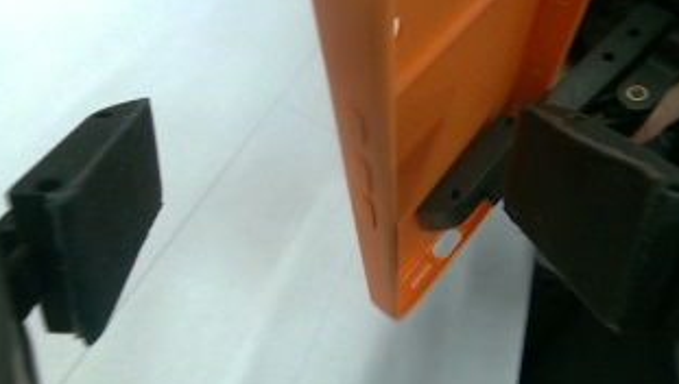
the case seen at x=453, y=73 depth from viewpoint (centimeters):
11.5
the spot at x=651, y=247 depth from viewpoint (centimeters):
7.8
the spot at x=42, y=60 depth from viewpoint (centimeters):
28.8
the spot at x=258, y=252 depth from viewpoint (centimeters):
26.3
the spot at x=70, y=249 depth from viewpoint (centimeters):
7.1
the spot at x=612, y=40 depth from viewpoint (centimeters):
14.4
